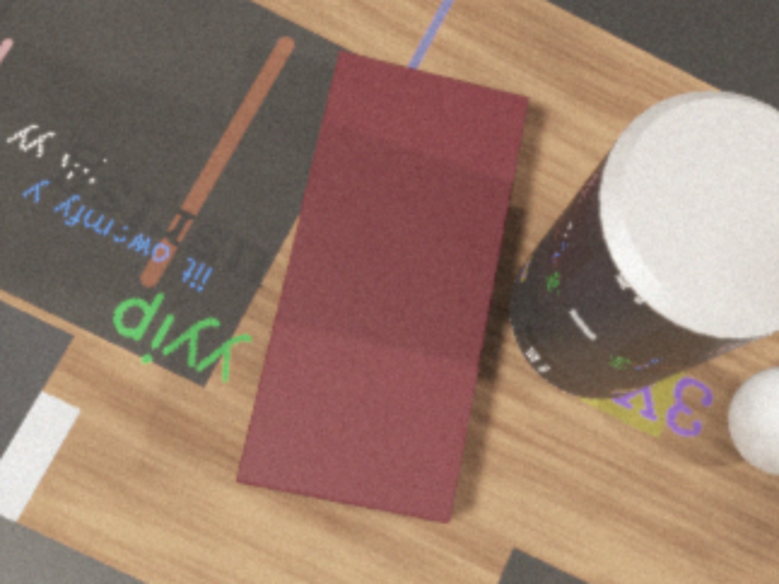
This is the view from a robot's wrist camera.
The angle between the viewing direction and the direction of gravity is 15 degrees.
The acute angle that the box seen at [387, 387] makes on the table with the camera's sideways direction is 78 degrees.
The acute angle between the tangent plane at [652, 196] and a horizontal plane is 0 degrees.
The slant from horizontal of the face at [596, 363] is 90 degrees.
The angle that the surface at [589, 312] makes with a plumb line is 0 degrees.
